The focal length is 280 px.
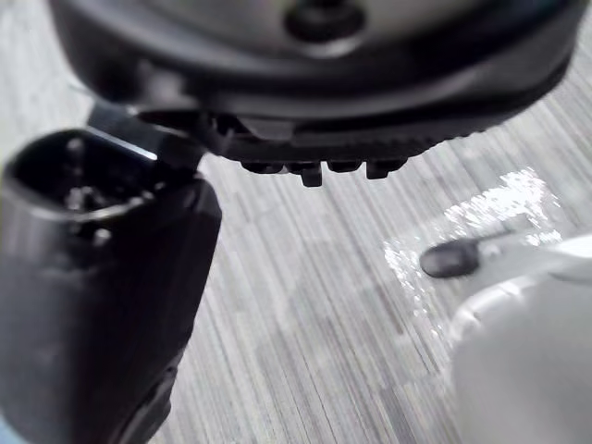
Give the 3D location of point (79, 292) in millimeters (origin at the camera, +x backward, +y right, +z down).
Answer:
(-44, -35, 10)

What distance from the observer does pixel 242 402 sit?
1.998 feet

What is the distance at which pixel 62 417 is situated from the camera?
4.6 cm

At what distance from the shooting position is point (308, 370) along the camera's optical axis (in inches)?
22.91

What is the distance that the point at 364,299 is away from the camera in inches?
22.26

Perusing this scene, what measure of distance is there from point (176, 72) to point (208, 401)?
74.5 cm

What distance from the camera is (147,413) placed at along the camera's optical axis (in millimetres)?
62

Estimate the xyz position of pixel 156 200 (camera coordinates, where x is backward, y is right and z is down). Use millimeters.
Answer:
(-47, -25, -5)

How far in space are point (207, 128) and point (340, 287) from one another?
0.559 metres

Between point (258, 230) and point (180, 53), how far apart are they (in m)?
0.613

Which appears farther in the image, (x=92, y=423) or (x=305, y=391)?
(x=305, y=391)

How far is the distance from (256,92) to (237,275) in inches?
24.98

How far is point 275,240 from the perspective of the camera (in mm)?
633

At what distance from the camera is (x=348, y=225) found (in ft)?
1.938

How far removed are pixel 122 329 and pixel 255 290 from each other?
0.600m

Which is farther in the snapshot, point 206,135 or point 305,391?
point 305,391

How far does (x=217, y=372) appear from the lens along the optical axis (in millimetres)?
633

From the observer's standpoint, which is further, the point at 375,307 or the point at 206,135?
the point at 375,307

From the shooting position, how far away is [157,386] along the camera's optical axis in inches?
2.39

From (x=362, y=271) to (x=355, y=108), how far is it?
0.549 m

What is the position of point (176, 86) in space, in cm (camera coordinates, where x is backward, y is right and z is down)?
(-4.3, -2.0, -2.2)
